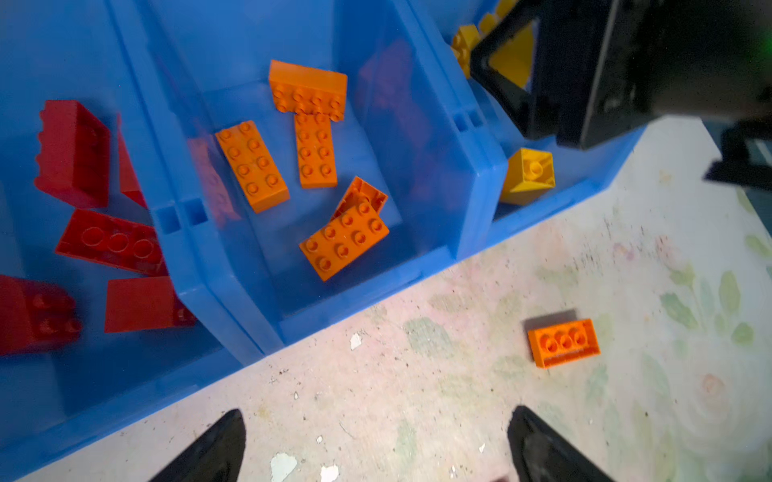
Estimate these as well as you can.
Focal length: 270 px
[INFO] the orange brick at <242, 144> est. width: 3.0 centimeters
